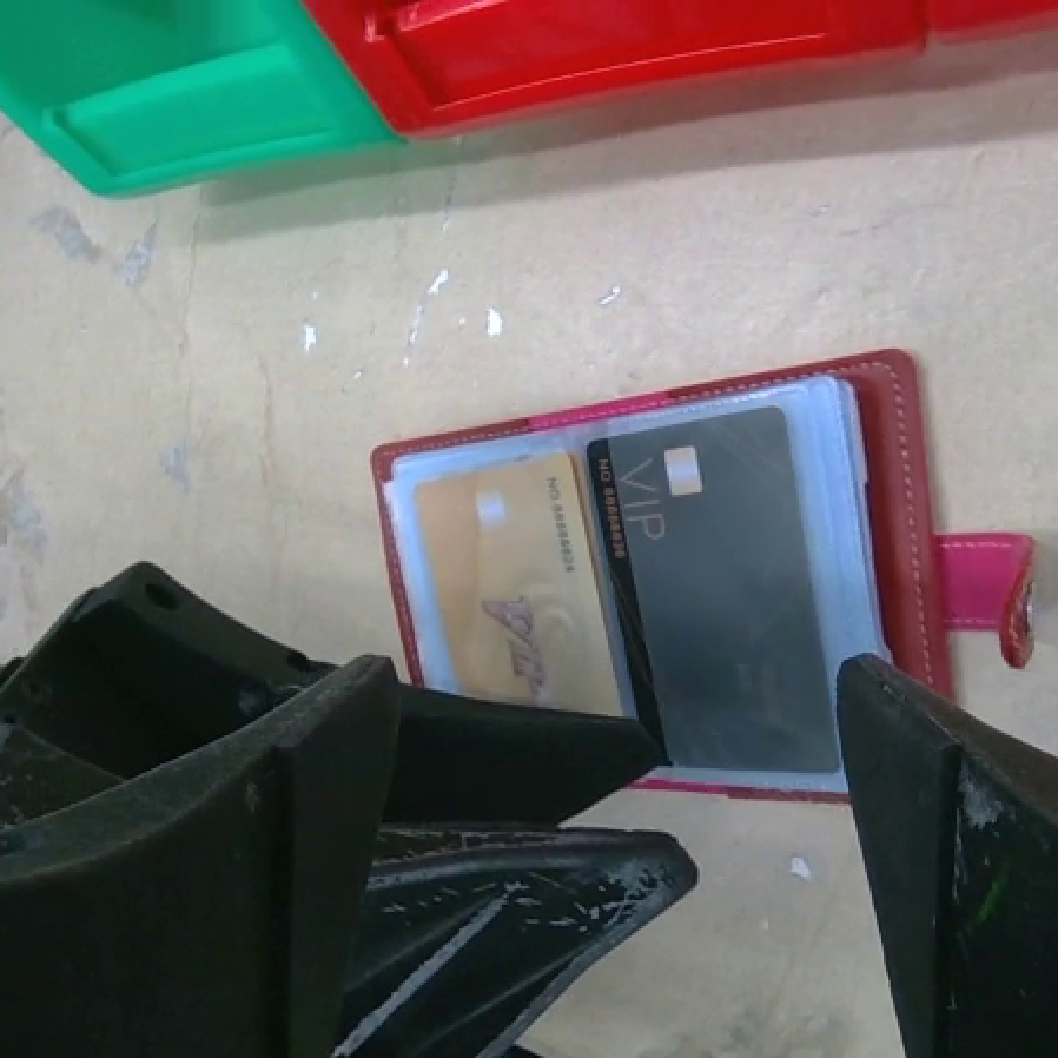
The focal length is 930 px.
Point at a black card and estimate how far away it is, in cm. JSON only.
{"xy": [698, 505], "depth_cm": 21.7}
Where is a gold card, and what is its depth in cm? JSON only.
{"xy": [505, 529], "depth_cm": 25.4}
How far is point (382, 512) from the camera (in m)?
0.283
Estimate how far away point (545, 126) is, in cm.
22.9
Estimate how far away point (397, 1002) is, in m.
0.161
